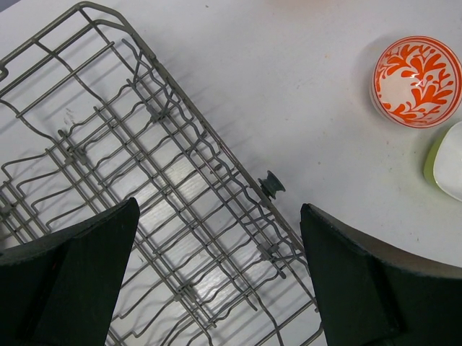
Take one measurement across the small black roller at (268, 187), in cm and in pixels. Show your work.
True size: about 2.1 cm
Opposite edges: (262, 192), (278, 179)
Size in the image = sqrt((278 - 262)^2 + (192 - 179)^2) = 21 px
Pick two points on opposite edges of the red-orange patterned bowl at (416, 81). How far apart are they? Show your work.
True size: about 11.3 cm
Opposite edges: (416, 36), (416, 127)
Size in the image = 127 - 36 = 91 px
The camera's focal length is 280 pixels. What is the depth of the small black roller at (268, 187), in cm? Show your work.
Distance = focal length * true size / size in the image = 280 * 2.1 / 21 = 28.0 cm
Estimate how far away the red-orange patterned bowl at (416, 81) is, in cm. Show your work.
Distance = focal length * true size / size in the image = 280 * 11.3 / 91 = 34.8 cm
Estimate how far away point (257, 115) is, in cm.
39.2
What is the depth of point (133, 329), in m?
0.377
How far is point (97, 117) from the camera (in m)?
0.383
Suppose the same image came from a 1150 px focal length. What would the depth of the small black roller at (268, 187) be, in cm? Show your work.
Distance = focal length * true size / size in the image = 1150 * 2.1 / 21 = 115.0 cm
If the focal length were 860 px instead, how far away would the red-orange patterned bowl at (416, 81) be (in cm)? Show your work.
Distance = focal length * true size / size in the image = 860 * 11.3 / 91 = 106.8 cm
